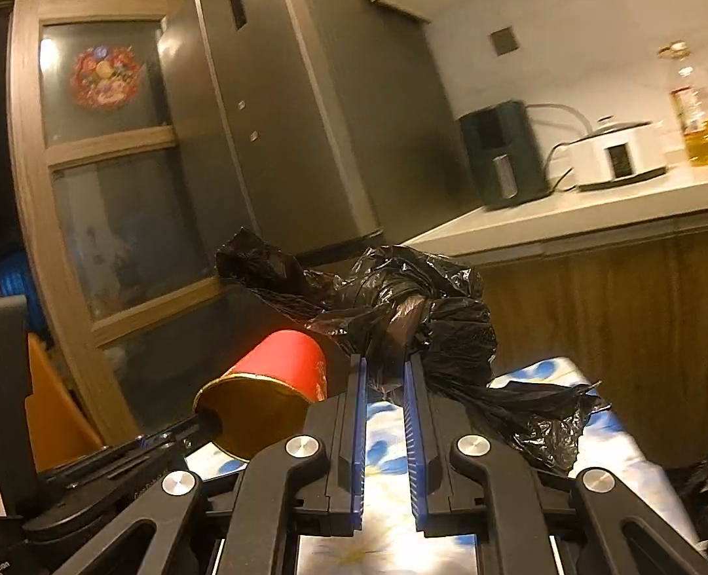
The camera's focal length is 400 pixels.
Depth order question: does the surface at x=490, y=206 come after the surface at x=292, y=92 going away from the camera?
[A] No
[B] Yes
B
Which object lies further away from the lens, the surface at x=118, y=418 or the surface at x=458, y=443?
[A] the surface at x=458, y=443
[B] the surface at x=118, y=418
B
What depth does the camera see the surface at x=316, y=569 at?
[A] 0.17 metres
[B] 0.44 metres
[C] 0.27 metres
C
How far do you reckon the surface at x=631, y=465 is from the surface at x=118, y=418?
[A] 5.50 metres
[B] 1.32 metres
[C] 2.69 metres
B
